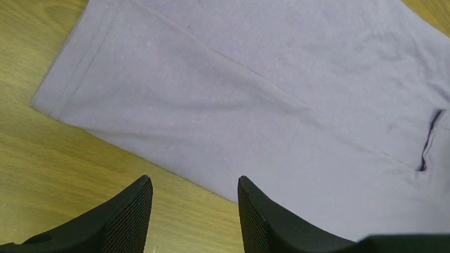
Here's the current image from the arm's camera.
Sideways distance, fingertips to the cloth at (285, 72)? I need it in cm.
8 right
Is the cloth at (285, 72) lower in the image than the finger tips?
no
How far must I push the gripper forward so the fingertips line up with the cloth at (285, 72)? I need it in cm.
15
